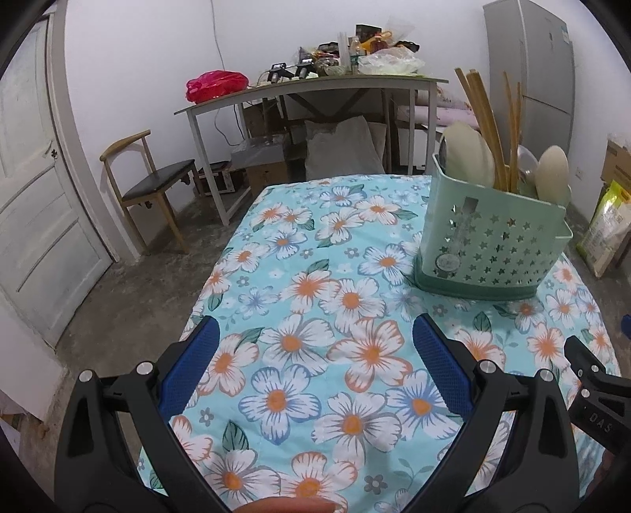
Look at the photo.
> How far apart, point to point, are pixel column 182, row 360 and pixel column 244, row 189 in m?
1.819
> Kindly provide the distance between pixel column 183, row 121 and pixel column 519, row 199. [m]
2.006
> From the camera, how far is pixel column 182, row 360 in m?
0.071
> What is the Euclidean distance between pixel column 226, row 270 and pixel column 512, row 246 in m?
0.349
